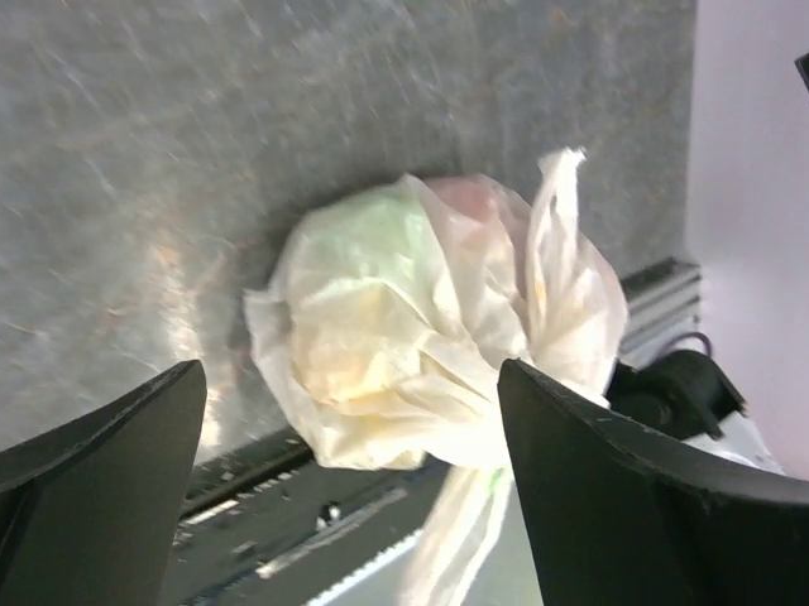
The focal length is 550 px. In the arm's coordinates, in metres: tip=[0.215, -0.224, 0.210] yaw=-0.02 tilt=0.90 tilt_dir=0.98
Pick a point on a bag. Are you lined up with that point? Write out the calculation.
Bag: pixel (420, 341)
Going straight down, the gripper lands at: (153, 289)
Gap right in the image ≈ 0.116 m
Gap up in the image ≈ -0.027 m
Image right, in the arm's axes = (cos(yaw), sin(yaw)) = (cos(-0.02), sin(-0.02)) = (1.000, -0.020)
Image up, in the arm's axes = (-sin(yaw), cos(yaw)) = (0.020, 1.000)
Move = gap right * image right + gap up * image up = 0.116 * (1.000, -0.020) + (-0.027) * (0.020, 1.000) = (0.115, -0.029) m
Target = tip + move = (0.215, -0.224) + (0.115, -0.029) = (0.330, -0.253) m
Distance to move = sqrt(0.115^2 + (-0.029)^2) = 0.119 m
Lined up (within 0.02 m)? 0.119 >= 0.02, so no
